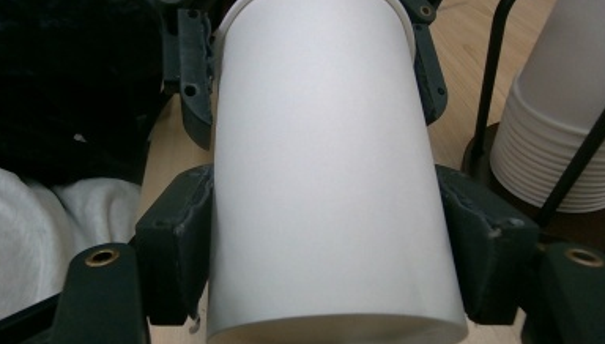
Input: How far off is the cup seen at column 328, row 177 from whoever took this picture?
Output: 6.8 centimeters
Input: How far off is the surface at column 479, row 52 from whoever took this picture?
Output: 35.5 centimeters
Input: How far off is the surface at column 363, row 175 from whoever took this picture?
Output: 6.9 centimeters
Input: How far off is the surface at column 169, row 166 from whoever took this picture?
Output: 32.5 centimeters
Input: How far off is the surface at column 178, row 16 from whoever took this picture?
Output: 11.3 centimeters
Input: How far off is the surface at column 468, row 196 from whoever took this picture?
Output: 7.7 centimeters
